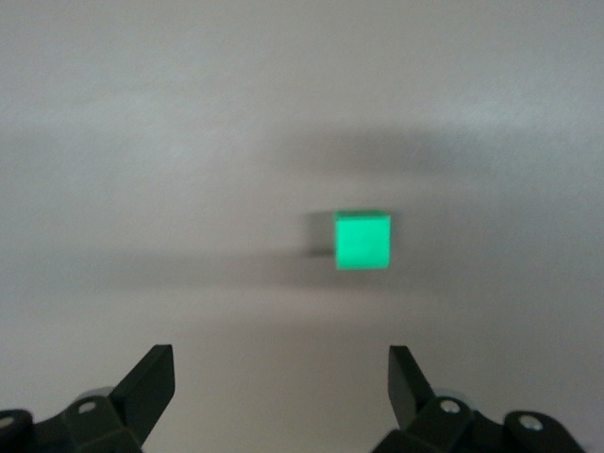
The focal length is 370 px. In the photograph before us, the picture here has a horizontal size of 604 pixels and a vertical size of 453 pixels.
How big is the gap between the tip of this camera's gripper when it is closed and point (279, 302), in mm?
136

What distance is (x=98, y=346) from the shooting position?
1.012 ft

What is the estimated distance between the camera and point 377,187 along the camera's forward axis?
0.278m

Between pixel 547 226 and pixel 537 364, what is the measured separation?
0.403 feet

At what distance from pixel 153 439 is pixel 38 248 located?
19.5 centimetres

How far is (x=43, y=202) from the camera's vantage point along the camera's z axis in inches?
11.04

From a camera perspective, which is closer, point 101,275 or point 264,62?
point 264,62

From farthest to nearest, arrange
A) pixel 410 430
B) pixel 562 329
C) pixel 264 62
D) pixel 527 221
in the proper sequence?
pixel 562 329 > pixel 527 221 > pixel 264 62 > pixel 410 430

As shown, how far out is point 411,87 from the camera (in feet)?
0.860

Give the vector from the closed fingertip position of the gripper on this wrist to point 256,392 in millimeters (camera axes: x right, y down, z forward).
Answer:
(-32, 79, 154)

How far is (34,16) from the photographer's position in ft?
0.828

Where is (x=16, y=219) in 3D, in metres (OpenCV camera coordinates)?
(-0.225, -0.009, 0.283)

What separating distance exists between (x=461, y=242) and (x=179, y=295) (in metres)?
0.230

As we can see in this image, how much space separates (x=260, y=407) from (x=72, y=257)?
20.2 centimetres

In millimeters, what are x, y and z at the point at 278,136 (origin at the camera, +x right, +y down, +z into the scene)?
(-19, -70, 270)

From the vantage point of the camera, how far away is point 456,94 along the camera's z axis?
0.263 meters

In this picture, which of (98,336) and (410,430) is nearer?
(410,430)

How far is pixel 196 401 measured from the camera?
0.320 m

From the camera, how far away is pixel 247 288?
0.296 meters

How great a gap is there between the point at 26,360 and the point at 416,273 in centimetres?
33.8

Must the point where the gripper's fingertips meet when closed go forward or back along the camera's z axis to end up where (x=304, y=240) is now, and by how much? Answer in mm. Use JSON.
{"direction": "forward", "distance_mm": 123}

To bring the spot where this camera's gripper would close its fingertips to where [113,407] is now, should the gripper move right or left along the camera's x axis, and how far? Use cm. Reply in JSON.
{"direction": "left", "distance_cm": 4.6}

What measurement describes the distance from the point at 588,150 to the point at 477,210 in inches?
3.59

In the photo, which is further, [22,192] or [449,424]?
[22,192]

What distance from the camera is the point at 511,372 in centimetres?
31.4

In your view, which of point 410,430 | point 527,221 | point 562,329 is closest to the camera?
point 410,430

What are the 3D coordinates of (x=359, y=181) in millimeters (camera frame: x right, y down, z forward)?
(41, -37, 277)
